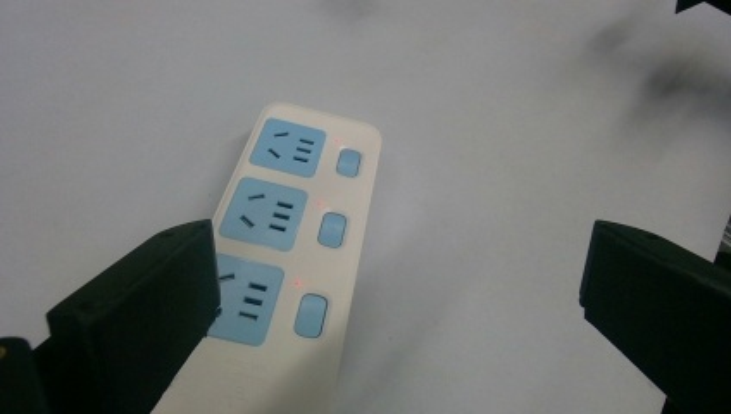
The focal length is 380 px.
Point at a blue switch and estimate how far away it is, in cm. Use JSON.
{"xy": [312, 304], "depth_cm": 16.5}
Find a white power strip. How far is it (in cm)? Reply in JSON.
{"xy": [259, 368], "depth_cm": 14.8}
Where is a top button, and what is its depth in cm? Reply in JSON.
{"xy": [349, 161], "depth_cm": 20.8}
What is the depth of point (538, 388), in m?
0.191
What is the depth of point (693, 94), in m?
0.352
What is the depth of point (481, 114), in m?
0.285
